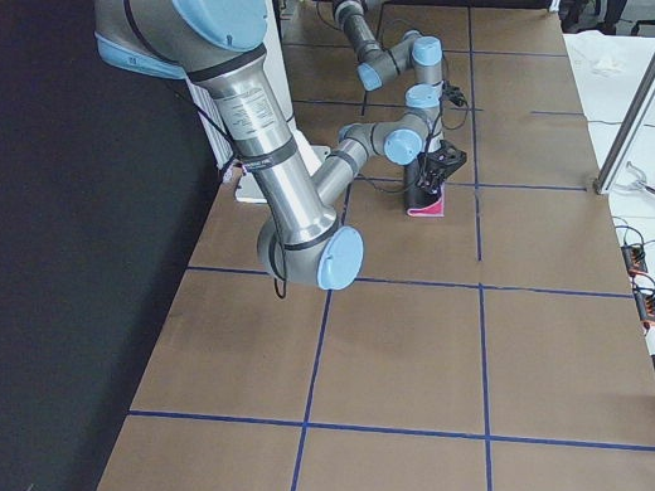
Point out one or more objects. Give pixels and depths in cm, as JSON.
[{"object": "grabber reach tool", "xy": [637, 178], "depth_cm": 162.2}, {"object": "crumpled white tissue", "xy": [605, 67], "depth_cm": 203.9}]
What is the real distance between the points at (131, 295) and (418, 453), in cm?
81.0
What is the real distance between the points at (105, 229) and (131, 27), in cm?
55.3
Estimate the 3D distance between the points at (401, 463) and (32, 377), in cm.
72.2
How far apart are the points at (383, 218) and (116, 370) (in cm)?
80.8
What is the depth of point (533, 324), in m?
1.172
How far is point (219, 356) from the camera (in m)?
1.117
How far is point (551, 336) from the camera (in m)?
1.149
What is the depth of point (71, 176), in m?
0.902
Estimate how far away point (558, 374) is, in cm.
109.0
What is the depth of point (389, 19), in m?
2.068
